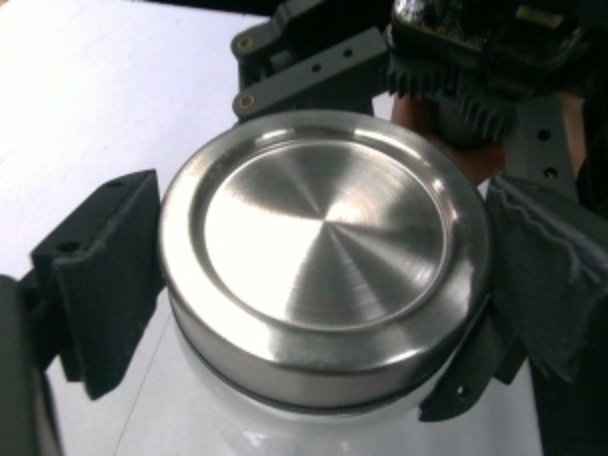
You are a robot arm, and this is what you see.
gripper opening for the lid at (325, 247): 6 centimeters
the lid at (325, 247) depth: 9 centimeters
